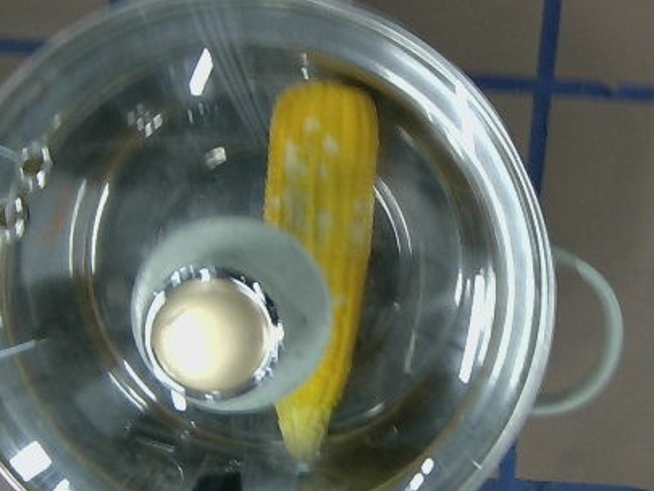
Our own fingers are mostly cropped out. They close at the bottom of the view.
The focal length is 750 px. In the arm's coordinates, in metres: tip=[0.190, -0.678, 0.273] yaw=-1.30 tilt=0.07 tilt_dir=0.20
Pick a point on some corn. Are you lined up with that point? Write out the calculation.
Corn: pixel (322, 163)
Where the gripper would land: (433, 319)
Offset right in the picture ≈ -0.050 m
Offset up in the picture ≈ 0.078 m
Picture right, in the arm's axes = (cos(yaw), sin(yaw)) = (cos(-1.30), sin(-1.30)) = (0.267, -0.964)
Picture up, in the arm's axes = (-sin(yaw), cos(yaw)) = (0.964, 0.267)
Move = offset right · picture right + offset up · picture up = -0.050 · (0.267, -0.964) + 0.078 · (0.964, 0.267) = (0.062, 0.069) m
Goal = tip + move = (0.190, -0.678) + (0.062, 0.069) = (0.252, -0.609) m
Distance to move = √(0.062² + 0.069²) = 0.093 m
Lined up (within 0.02 m)? 0.093 ≥ 0.02, so no
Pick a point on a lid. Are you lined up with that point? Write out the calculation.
Lid: pixel (142, 289)
Where the gripper would land: (433, 319)
Offset right in the picture ≈ -0.104 m
Offset up in the picture ≈ 0.031 m
Picture right, in the arm's axes = (cos(yaw), sin(yaw)) = (cos(-1.30), sin(-1.30)) = (0.267, -0.964)
Picture up, in the arm's axes = (-sin(yaw), cos(yaw)) = (0.964, 0.267)
Move = offset right · picture right + offset up · picture up = -0.104 · (0.267, -0.964) + 0.031 · (0.964, 0.267) = (0.002, 0.109) m
Goal = tip + move = (0.190, -0.678) + (0.002, 0.109) = (0.192, -0.569) m
Distance to move = √(0.002² + 0.109²) = 0.109 m
Lined up (within 0.02 m)? 0.109 ≥ 0.02, so no
